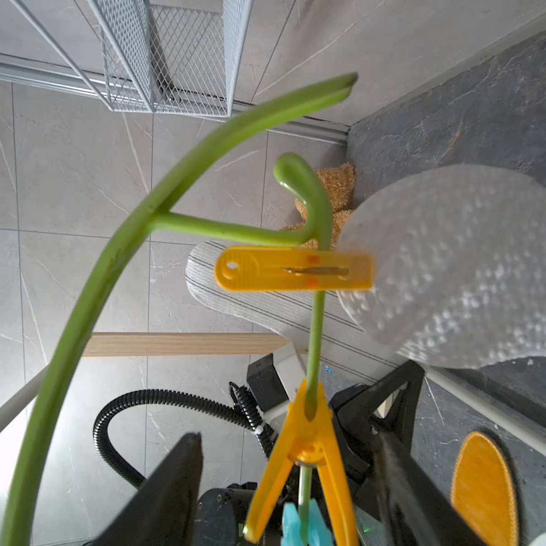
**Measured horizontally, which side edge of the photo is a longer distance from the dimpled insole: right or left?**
left

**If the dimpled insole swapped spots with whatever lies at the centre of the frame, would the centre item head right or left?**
right

